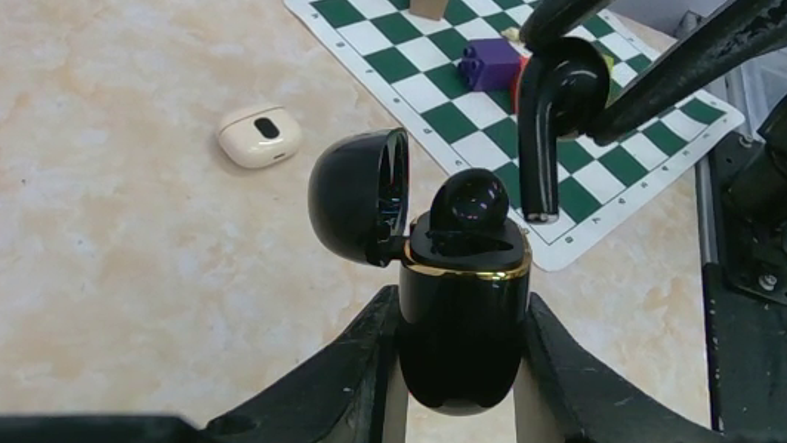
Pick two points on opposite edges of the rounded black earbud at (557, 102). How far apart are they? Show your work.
True span ≈ 2.5 cm
Edges: (520, 188), (584, 42)
Apparent span = √((584 - 520)² + (188 - 42)²) = 159 px
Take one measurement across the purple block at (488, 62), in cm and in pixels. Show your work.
True span ≈ 4.4 cm
Edges: (488, 39), (488, 91)
Apparent span = 91 - 39 = 52 px
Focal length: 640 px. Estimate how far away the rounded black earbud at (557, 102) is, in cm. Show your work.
Distance = focal length · true span / apparent span = 640 · 2.5 / 159 = 10.1 cm
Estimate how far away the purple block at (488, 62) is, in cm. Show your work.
Distance = focal length · true span / apparent span = 640 · 4.4 / 52 = 54.2 cm
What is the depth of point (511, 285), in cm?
10.3
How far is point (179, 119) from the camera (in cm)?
43.9
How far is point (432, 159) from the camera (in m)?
0.491
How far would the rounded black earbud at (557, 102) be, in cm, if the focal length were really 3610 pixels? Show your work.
Distance = focal length · true span / apparent span = 3610 · 2.5 / 159 = 56.8 cm
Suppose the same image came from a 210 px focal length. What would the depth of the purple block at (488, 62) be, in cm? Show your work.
Distance = focal length · true span / apparent span = 210 · 4.4 / 52 = 17.8 cm
